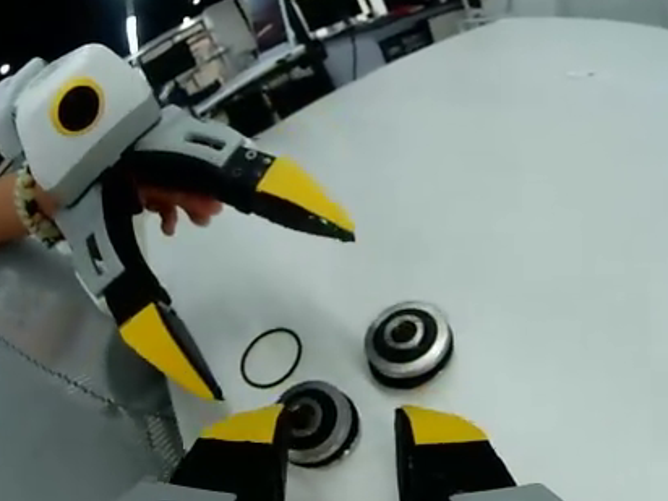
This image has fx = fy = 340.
> i need the depth for point <206, 347>
Around 9.1 inches.
> Of point <586, 244> and point <411, 248>, which is a longer way from the camera?
Point <411, 248>.
> How far is point <338, 490> from where the picture was taken?
Around 5.0 inches.
> camera to point <404, 362> distance pls
Around 5.8 inches.
> Which sits closer to the camera, point <610, 93> or point <490, 224>, in this frame?
Point <490, 224>.
